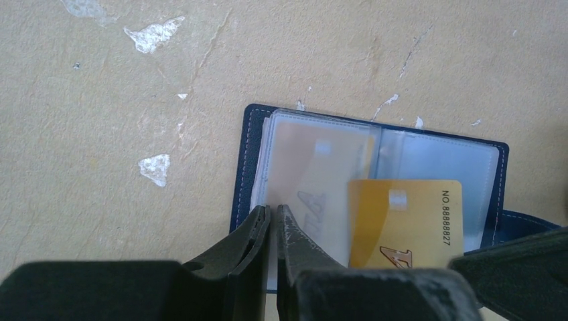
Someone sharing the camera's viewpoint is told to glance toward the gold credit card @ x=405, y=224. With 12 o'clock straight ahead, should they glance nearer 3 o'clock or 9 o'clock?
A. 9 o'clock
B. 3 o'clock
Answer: B.
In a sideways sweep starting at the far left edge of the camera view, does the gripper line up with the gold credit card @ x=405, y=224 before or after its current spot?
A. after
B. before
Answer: A.
